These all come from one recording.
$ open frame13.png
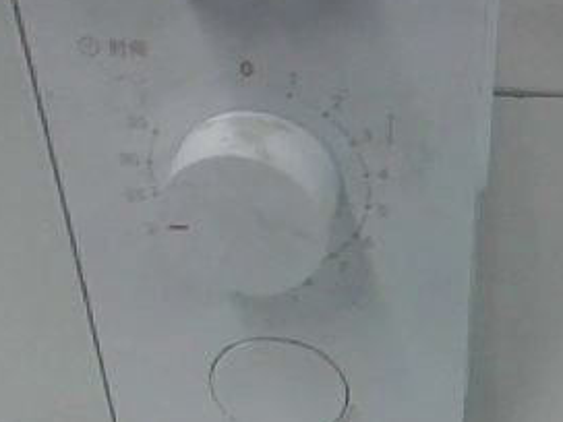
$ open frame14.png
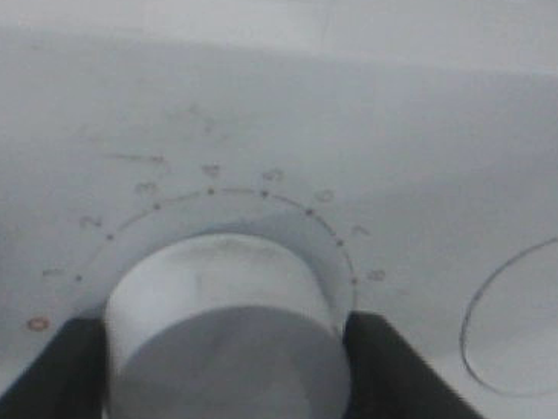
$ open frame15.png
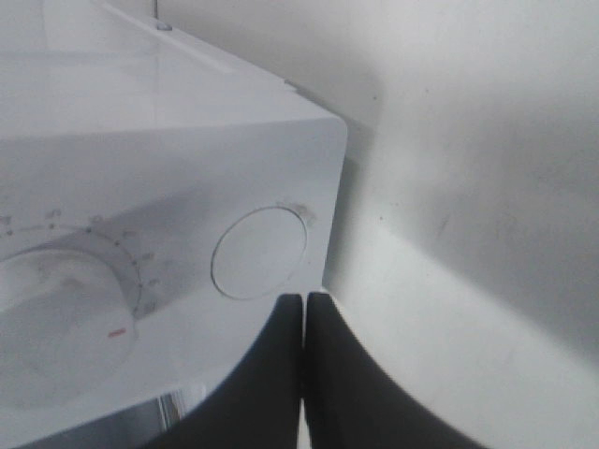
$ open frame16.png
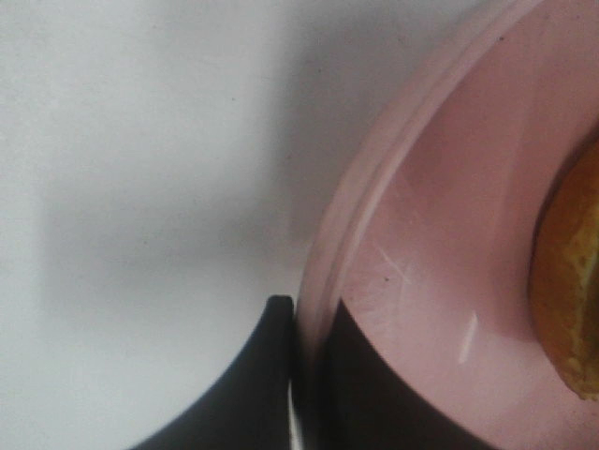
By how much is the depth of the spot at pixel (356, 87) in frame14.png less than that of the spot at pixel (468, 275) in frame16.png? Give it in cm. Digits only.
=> 3.1
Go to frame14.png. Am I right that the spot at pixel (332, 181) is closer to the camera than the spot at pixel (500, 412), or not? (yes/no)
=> yes
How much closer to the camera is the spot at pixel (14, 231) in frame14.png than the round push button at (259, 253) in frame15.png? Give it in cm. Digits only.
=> 4.8
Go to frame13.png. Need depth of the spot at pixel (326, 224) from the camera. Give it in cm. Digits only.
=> 21.0
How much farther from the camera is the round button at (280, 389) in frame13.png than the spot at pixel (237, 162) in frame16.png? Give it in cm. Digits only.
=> 12.6
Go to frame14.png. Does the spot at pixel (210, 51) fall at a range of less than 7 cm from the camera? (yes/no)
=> no
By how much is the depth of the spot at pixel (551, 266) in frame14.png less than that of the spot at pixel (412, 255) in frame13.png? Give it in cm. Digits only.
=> 9.9
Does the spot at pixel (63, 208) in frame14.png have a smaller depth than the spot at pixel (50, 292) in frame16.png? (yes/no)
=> yes
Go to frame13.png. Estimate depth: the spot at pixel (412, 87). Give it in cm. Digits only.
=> 20.8
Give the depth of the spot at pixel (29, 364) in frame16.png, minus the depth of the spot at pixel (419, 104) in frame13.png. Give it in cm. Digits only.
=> -7.0
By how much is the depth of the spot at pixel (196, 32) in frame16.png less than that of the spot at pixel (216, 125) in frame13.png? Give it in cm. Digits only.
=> 9.3
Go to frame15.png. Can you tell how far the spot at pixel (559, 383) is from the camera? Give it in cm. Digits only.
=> 12.0
